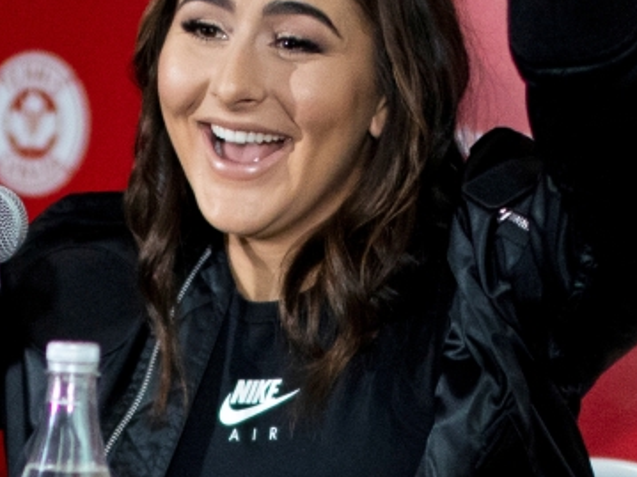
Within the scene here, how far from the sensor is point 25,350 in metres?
1.81

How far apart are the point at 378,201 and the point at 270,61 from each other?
19cm

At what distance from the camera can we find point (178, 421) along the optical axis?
1675mm

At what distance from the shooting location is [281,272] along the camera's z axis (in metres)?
1.82

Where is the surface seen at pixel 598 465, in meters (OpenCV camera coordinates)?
(0.31, 0.26, 1.98)

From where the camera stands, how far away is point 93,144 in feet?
9.56

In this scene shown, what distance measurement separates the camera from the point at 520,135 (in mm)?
1733

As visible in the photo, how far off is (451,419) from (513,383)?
0.07 metres

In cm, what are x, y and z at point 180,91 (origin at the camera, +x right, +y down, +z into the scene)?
(-14, -15, 176)

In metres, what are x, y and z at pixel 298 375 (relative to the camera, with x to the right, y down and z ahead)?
(-0.02, 0.13, 1.73)

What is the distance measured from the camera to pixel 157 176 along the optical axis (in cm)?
188

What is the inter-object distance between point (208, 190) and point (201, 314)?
0.42 feet

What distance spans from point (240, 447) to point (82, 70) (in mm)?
1353

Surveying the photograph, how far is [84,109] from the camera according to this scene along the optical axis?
2909mm

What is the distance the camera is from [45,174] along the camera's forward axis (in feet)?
9.70

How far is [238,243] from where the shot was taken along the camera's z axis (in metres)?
1.85

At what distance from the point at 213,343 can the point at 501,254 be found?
31 cm

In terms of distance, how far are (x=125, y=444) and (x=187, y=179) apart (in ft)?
1.06
